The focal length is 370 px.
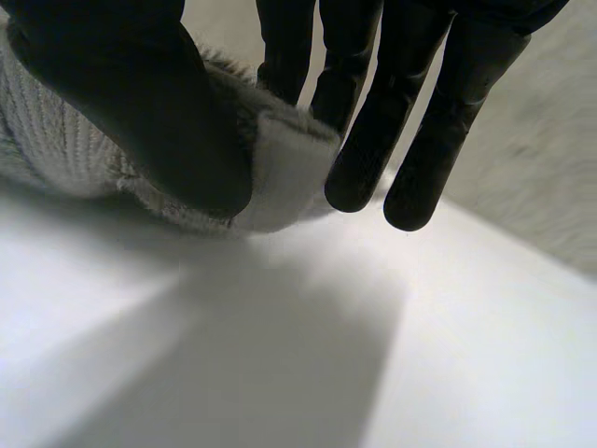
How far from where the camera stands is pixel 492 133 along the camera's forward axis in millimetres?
510

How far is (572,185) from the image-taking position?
0.49 metres

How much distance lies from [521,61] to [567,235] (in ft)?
0.80

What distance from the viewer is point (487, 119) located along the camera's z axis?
50.9cm

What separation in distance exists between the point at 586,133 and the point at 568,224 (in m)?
0.12

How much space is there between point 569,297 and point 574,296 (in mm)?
11

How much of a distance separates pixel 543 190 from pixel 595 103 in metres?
0.12

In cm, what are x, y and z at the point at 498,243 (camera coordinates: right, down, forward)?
(26.7, 2.9, 48.1)

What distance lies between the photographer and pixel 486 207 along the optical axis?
1.758 feet

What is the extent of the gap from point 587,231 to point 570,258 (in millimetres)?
41

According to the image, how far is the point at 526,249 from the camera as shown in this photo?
0.51 meters

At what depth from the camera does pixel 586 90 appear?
0.46 metres

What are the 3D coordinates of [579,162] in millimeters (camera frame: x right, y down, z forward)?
(374, -76, 478)

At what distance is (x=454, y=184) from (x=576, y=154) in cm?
15.1

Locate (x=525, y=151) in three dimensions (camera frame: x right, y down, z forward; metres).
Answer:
(0.316, -0.095, 0.500)

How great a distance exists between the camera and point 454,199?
549 millimetres

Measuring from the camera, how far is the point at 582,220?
19.35 inches

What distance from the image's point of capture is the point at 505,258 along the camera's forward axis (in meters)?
0.44
